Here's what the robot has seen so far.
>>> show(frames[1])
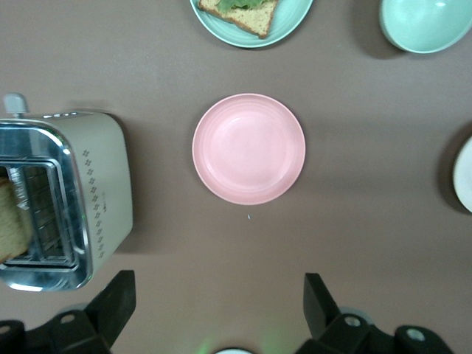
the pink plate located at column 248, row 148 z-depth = 20.5 inches.
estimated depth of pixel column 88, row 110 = 20.1 inches.
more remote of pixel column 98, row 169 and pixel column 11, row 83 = Pixel column 11, row 83.
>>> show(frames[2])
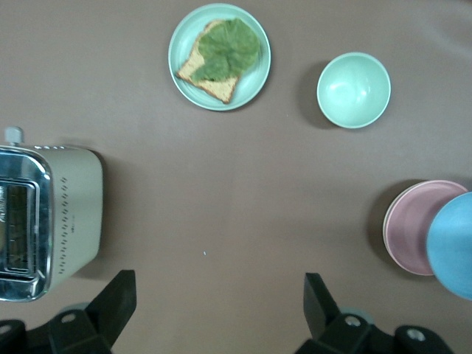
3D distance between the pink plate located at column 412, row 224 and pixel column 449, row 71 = 12.3 inches.
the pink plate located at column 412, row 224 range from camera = 22.6 inches.
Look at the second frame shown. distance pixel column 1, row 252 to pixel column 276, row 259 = 19.4 inches.
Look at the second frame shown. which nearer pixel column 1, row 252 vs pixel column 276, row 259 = Pixel column 1, row 252.
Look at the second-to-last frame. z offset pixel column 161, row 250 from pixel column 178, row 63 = 4.3 inches.
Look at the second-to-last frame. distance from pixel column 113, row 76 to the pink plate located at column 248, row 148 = 10.5 inches.
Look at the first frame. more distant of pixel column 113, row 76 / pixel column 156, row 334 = Pixel column 156, row 334.
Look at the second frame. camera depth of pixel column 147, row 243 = 24.5 inches.
